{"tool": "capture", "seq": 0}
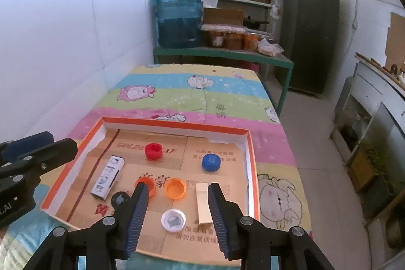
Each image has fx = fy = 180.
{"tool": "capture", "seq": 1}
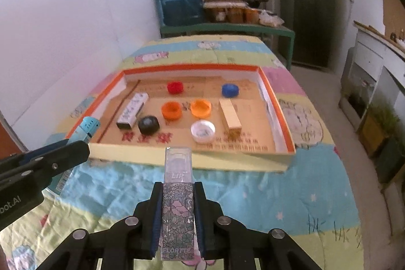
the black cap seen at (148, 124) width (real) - 0.029 m
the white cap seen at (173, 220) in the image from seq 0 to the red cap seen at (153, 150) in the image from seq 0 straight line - 0.134 m
